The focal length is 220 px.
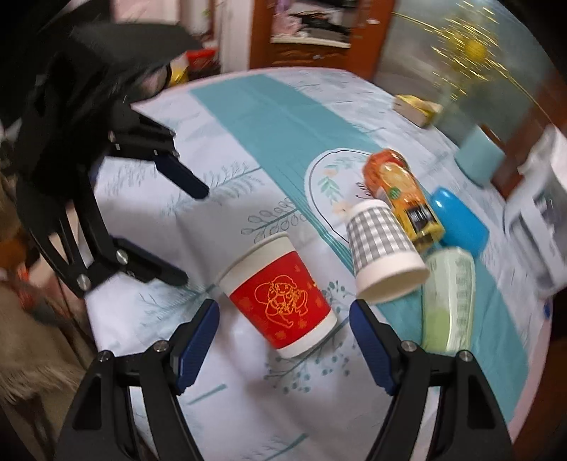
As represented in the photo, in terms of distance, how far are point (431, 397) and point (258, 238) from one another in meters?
0.265

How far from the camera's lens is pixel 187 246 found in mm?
208

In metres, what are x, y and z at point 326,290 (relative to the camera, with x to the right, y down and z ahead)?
(0.041, 0.044, 0.203)

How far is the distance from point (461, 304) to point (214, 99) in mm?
530

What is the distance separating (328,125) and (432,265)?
0.302 meters

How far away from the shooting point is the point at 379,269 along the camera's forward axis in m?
0.156

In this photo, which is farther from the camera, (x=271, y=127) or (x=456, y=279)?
(x=271, y=127)

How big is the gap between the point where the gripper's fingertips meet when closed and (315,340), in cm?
3.4

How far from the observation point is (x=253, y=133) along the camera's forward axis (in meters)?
0.311

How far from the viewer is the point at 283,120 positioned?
34.2 cm

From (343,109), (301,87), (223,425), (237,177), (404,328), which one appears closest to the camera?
(223,425)

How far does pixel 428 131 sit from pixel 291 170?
0.469 metres

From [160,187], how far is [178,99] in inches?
11.80

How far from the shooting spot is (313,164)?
0.288m

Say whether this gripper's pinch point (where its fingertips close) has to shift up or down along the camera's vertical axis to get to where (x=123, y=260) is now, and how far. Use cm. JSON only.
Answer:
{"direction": "up", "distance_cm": 2.8}

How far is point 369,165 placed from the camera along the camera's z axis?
243 mm

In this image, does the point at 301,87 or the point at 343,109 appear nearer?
the point at 343,109

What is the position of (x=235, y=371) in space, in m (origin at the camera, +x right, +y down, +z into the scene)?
(-0.041, 0.107, 0.158)

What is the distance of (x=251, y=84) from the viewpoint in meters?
0.423

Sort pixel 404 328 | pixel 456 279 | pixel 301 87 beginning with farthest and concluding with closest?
pixel 301 87
pixel 404 328
pixel 456 279

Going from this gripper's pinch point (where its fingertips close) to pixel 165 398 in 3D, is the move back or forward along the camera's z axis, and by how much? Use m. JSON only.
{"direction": "back", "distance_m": 0.081}

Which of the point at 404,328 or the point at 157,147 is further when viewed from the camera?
the point at 404,328

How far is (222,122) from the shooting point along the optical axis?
323 mm

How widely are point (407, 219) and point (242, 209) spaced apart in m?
0.180

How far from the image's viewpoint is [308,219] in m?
0.241

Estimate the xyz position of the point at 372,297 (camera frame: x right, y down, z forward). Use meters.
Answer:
(0.082, 0.049, 0.187)

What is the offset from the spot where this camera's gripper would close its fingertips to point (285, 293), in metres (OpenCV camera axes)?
(-0.001, -0.006, 0.005)
